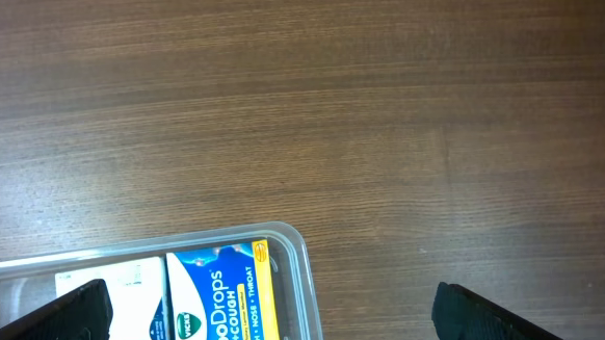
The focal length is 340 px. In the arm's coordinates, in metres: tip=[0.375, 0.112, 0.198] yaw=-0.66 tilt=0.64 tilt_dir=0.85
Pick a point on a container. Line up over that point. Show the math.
Container: at (0, 289)
Spot straight below the gripper: (271, 264)
Offset right in the picture ≈ -0.236 m
Offset up in the picture ≈ -0.025 m
Picture right, in the arm's axes = (cos(yaw), sin(yaw)) = (cos(-0.66), sin(-0.66)) = (0.790, -0.613)
Picture up, in the arm's axes = (-sin(yaw), cos(yaw)) = (0.613, 0.790)
Move = offset right * picture right + offset up * picture up = -0.236 * (0.790, -0.613) + (-0.025) * (0.613, 0.790) = (-0.202, 0.125) m
New position = tip + move = (0.375, 0.112) + (-0.202, 0.125) = (0.173, 0.237) m
Length of the move = sqrt((-0.202)^2 + 0.125^2) = 0.238 m
Lined up already (within 0.02 m)? 0.238 >= 0.02, so no
